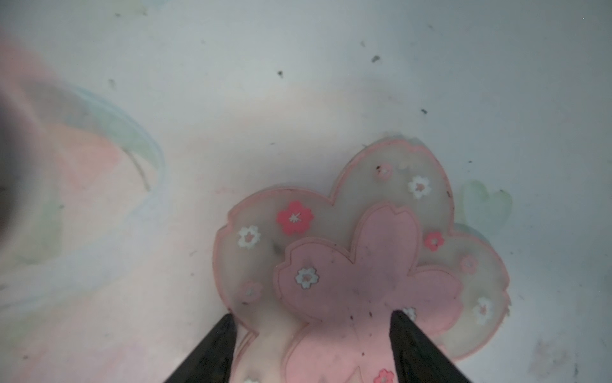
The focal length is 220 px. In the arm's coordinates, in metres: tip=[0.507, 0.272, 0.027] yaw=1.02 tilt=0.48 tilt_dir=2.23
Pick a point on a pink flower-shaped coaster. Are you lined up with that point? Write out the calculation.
Pink flower-shaped coaster: pixel (319, 262)
Where the gripper would land: (307, 313)
Offset right in the image ≈ 0.006 m
Offset up in the image ≈ 0.021 m
Image right, in the arm's axes = (cos(yaw), sin(yaw)) = (cos(1.02), sin(1.02)) = (0.523, 0.852)
Image up, in the arm's axes = (-sin(yaw), cos(yaw)) = (-0.852, 0.523)
Move = offset right × image right + offset up × image up = 0.006 × (0.523, 0.852) + 0.021 × (-0.852, 0.523) = (-0.015, 0.016) m
Goal = tip + move = (0.507, 0.272) + (-0.015, 0.016) = (0.492, 0.288) m
Distance to move = √((-0.015)² + 0.016²) = 0.022 m
Lined up (within 0.02 m)? 0.022 ≥ 0.02, so no
